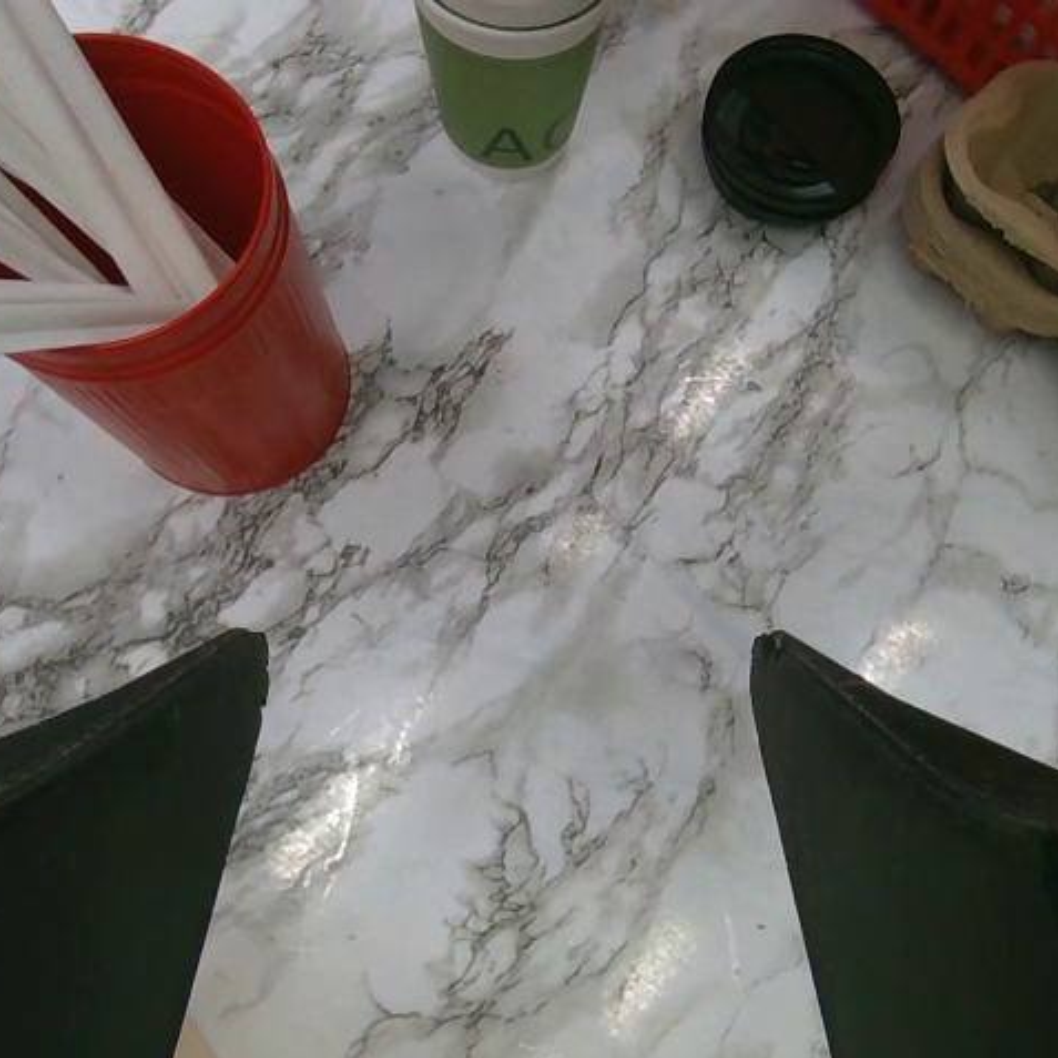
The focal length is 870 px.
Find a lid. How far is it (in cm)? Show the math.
Position in the image: (799, 112)
Edges: (704, 128), (899, 128)
Size in pixels = 899 - 704 = 195 px
Real size ≈ 9.2 cm
Distance from the camera = focal length × real size / size in pixels = 870 × 9.2 / 195 = 41.0 cm
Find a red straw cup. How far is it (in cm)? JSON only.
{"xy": [229, 398], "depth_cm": 29.5}
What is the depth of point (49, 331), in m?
0.224
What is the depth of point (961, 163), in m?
0.359
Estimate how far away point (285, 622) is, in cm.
37.8
